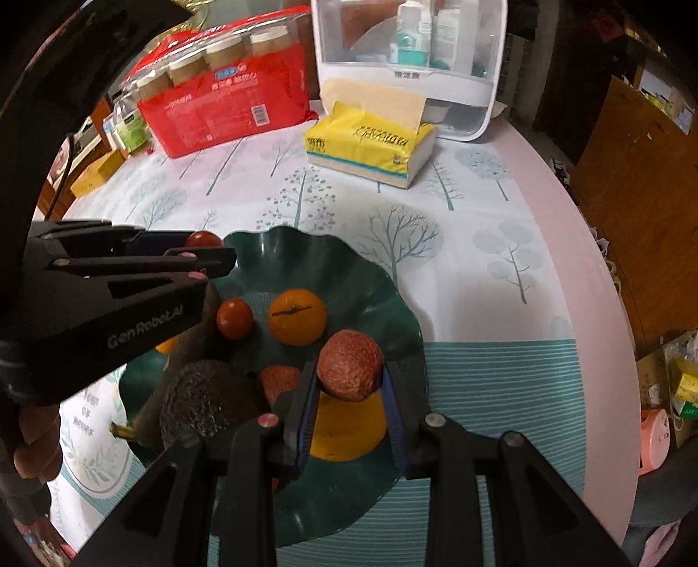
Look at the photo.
For the dark avocado to come late in a sideways sweep across the picture, which side should the sweep start on, right or left?
[A] right
[B] left
[A] right
Pushing the dark avocado from its right side in the image, would it travel toward the middle or the edge of the photo?
[A] the middle
[B] the edge
[B] the edge
Sweeping the gripper from the image's left edge toward its right edge, which object does it meet first, the small tomato at (234, 319) or the rough reddish-brown fruit at (350, 364)?
[A] the rough reddish-brown fruit
[B] the small tomato
[B] the small tomato
If the small tomato at (234, 319) and the rough reddish-brown fruit at (350, 364) swapped places, would the small tomato at (234, 319) end up farther right in the picture?
[A] yes
[B] no
[A] yes
